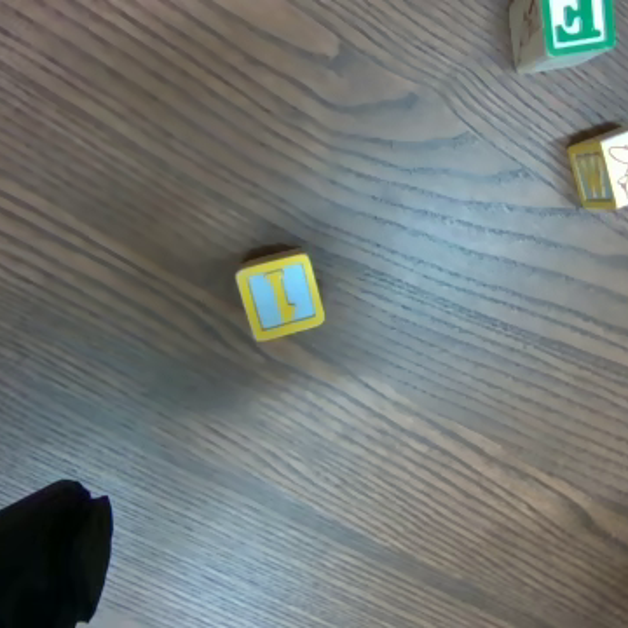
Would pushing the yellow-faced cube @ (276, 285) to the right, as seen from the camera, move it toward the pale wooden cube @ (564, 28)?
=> yes
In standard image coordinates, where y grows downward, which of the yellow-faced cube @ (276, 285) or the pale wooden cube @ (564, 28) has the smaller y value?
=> the pale wooden cube
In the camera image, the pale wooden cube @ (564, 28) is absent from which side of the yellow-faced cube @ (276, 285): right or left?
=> left
